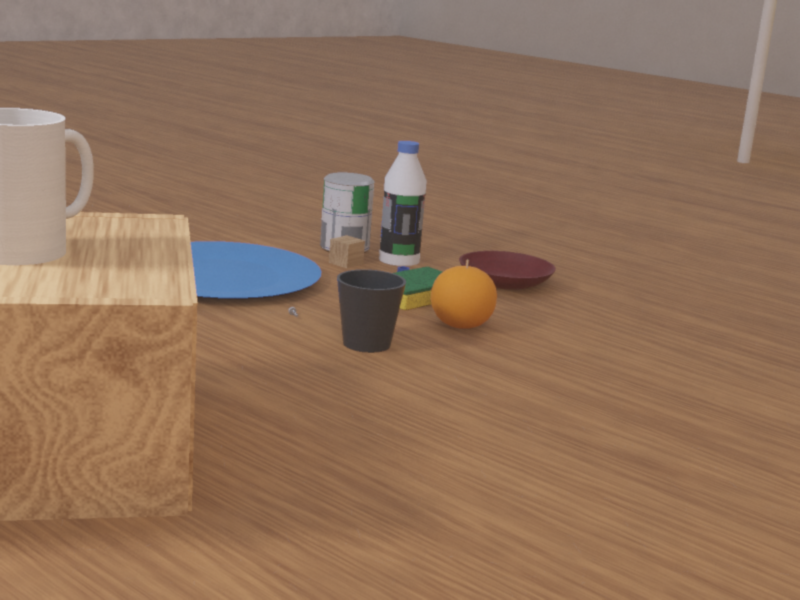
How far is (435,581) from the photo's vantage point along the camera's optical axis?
85.6cm

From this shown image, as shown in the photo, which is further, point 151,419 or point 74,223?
point 74,223

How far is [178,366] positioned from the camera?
2.890ft

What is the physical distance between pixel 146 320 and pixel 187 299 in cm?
3.6

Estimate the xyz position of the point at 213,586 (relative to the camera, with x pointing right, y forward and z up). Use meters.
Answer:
(-0.134, 0.826, -0.206)

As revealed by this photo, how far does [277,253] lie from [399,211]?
0.602 feet

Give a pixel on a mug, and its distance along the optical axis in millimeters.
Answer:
(37, 185), 921 millimeters

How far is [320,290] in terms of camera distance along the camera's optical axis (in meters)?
1.522

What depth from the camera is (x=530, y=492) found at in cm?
100.8

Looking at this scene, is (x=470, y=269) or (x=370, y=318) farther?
(x=470, y=269)

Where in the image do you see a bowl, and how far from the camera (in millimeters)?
(510,268), 1664 millimeters

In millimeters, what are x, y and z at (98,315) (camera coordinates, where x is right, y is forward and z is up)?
(-224, 856, -12)

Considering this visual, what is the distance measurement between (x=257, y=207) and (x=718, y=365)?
2.870 feet

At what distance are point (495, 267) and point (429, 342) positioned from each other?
1.098 feet

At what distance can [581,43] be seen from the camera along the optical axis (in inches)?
189.85

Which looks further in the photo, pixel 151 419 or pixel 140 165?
pixel 140 165

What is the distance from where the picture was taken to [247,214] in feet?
6.189

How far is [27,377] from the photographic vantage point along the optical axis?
0.860 meters

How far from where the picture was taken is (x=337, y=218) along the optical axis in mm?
1677
